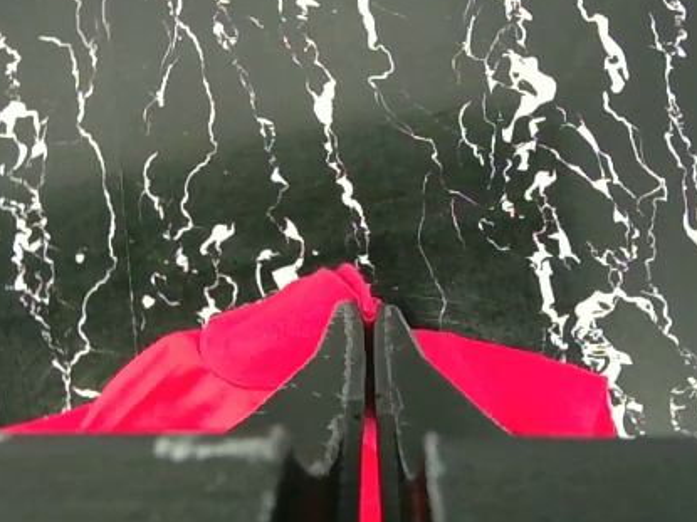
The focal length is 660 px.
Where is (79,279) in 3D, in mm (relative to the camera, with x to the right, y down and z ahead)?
(-154, 10, 384)

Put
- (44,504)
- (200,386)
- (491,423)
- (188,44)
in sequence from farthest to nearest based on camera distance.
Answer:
1. (188,44)
2. (200,386)
3. (491,423)
4. (44,504)

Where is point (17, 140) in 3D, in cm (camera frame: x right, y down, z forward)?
(-20.0, -7.3, 40.1)

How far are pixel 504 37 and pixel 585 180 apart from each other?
10.1cm

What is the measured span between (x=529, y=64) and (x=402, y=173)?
10.5cm

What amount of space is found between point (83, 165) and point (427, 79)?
212mm

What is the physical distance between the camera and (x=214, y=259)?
1.251 ft

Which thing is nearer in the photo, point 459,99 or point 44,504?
point 44,504

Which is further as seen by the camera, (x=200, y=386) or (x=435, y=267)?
(x=435, y=267)

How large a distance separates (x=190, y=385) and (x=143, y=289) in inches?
4.41

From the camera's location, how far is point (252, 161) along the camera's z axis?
39.0 centimetres

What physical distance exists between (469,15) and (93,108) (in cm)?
23.8

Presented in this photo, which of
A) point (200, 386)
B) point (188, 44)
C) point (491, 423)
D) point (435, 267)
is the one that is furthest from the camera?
point (188, 44)

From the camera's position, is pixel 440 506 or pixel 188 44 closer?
pixel 440 506

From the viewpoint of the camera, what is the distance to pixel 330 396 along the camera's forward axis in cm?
9.5

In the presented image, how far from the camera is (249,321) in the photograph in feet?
0.898

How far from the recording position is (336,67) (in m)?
0.398

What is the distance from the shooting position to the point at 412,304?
1.214 feet

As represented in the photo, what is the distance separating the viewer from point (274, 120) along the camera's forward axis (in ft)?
1.293

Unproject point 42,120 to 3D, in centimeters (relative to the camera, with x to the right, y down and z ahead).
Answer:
(-18.6, -8.6, 40.3)

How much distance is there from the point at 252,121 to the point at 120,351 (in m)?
0.153

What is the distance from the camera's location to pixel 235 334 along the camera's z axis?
0.274m

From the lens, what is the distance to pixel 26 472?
35 mm
